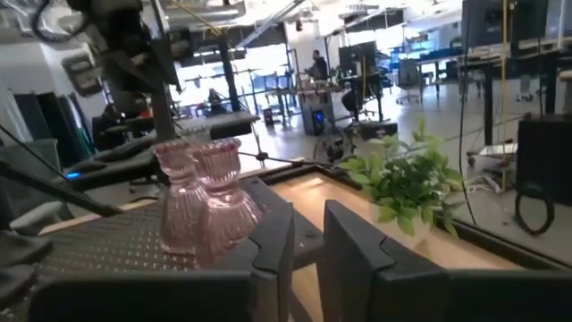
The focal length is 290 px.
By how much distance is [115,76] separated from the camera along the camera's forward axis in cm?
39.6

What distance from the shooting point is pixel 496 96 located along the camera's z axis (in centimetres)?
271.5

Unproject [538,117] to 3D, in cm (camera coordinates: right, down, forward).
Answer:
(166.0, -29.9, 185.3)

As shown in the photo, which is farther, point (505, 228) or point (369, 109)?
point (369, 109)

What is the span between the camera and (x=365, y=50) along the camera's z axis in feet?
14.556

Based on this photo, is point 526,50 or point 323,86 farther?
point 323,86

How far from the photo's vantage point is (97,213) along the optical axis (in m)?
0.633

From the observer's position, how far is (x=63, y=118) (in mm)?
4617

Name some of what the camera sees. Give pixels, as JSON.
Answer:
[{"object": "pinkish cups", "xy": [201, 201]}]

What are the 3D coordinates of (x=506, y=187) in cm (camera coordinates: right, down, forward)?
(168.2, 17.9, 215.1)

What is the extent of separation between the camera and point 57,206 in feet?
5.252

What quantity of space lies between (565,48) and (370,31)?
3.188 m

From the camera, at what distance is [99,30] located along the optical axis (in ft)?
1.333

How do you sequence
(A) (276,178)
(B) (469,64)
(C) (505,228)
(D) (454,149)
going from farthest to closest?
(D) (454,149), (B) (469,64), (C) (505,228), (A) (276,178)

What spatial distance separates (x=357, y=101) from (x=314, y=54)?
1180mm

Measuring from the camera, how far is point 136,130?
3.415 metres

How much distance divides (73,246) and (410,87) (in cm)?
536.5

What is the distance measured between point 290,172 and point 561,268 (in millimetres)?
576
